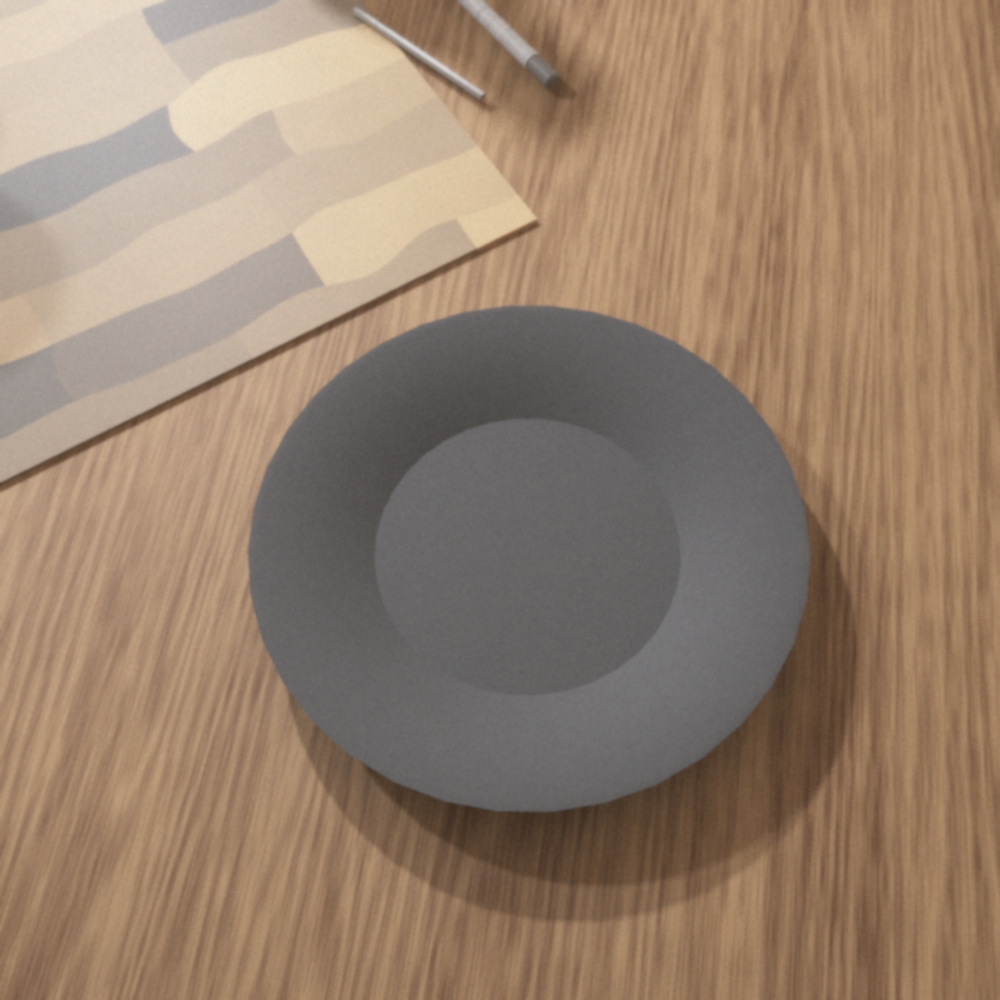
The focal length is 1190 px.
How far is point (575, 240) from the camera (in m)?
0.42
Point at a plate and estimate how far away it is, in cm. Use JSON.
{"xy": [528, 558], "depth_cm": 36.3}
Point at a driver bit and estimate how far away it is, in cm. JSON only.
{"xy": [419, 54], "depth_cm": 46.4}
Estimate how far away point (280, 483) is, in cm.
36.4
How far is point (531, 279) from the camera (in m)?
0.42
